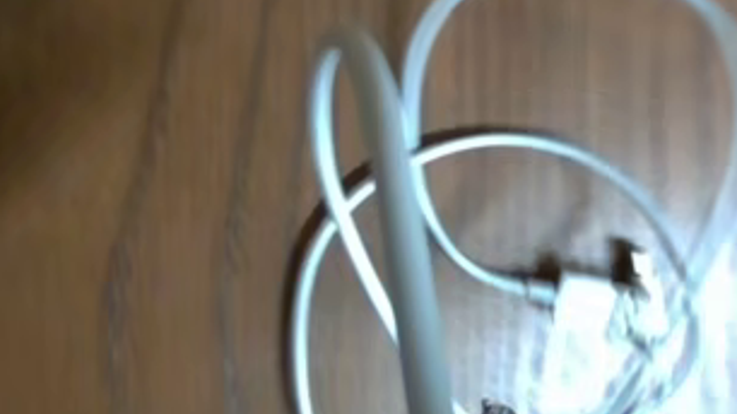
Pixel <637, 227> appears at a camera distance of eight inches.
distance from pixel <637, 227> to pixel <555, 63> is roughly two inches
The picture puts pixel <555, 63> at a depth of seven inches.
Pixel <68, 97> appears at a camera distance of seven inches.
